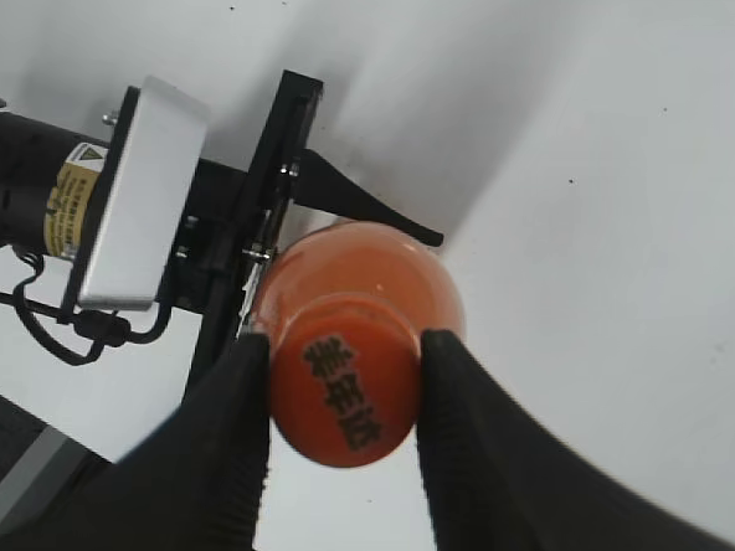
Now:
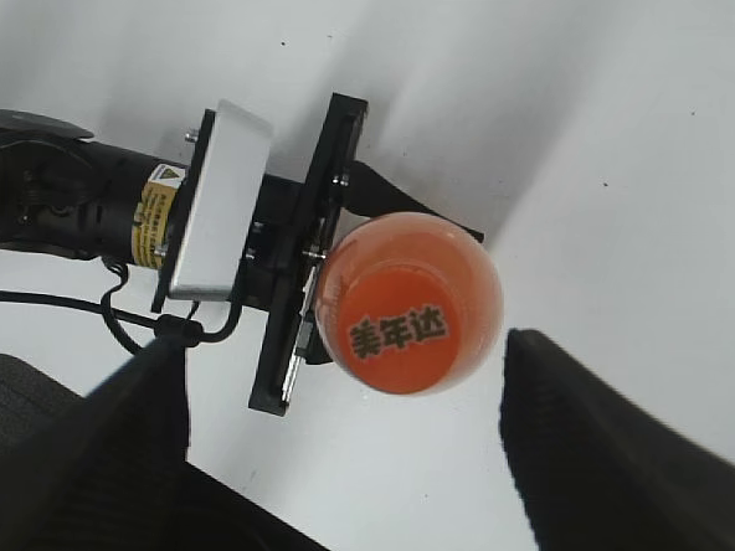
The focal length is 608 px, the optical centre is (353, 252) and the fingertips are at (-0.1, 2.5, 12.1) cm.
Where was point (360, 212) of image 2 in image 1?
[310, 206]
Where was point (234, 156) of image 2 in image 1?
[159, 147]
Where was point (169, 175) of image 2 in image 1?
[91, 156]
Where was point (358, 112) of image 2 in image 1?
[311, 93]
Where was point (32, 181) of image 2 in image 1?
out of view
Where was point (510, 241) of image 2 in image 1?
[470, 237]
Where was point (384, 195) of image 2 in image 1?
[337, 189]
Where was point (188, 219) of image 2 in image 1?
[102, 217]
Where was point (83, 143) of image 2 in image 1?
out of view
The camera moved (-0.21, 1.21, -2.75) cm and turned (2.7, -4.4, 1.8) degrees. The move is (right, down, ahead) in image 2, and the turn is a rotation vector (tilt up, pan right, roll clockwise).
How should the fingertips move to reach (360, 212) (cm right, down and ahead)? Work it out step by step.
Same point in image 1: (310, 206)
Lens distortion: small
Without the rotation = (310, 206) rotated by (-2.7, 4.4, -1.8) degrees = (356, 235)
Shift in y = 235 - 212 = 23 px
Pixels from centre = 235 - 252 = -17 px
Depth = (focal length * move down - pixels from centre * move ahead) / shift = (608 * 1.21 - (-17) * (-2.75)) / 23 = (735.68 - 46.75) / 23 = 688.93 / 23 = 30.0 cm
Right of the camera = (x - centre x) * depth / focal length = (360 - 353) * 30.0 / 608 = 0.3 cm
Down from the camera = (y - centre y) * depth / focal length = (212 - 252) * 30.0 / 608 = -2.0 cm
From the fingertips = (right, down, depth) - fingertips = (0.3, -2.0, 30.0) - (-0.1, 2.5, 12.1) = (0.4, -4.5, 17.9) cm
Between the fingers? no
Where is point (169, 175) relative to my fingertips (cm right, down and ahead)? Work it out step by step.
Same point in image 1: (91, 156)
Lens distortion: small
Without the rotation = (91, 156) rotated by (-2.7, 4.4, -1.8) degrees = (144, 195)
Shift in x = 144 - 169 = -25 px
Pixels from centre = 144 - 353 = -209 px
Depth = (focal length * move right - pixels from centre * move ahead) / shift = (608 * (-0.21) - (-209) * (-2.75)) / (-25) = (-127.68 - 574.75) / (-25) = -702.43 / (-25) = 28.1 cm
Right of the camera = (x - centre x) * depth / focal length = (169 - 353) * 28.1 / 608 = -8.5 cm
Down from the camera = (y - centre y) * depth / focal length = (175 - 252) * 28.1 / 608 = -3.6 cm
From the fingertips = (right, down, depth) - fingertips = (-8.5, -3.6, 28.1) - (-0.1, 2.5, 12.1) = (-8.4, -6.1, 16.0) cm
Between the fingers? no
